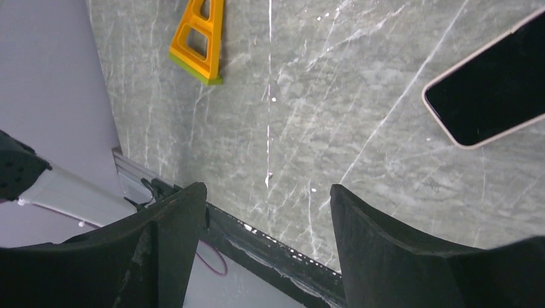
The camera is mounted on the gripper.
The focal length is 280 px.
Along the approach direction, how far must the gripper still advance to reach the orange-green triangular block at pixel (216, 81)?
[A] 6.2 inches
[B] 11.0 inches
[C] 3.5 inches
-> B
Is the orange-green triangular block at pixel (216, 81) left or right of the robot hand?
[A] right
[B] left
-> B
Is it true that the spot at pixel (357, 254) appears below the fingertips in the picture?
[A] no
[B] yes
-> B
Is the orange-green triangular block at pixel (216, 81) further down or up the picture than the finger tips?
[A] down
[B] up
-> B
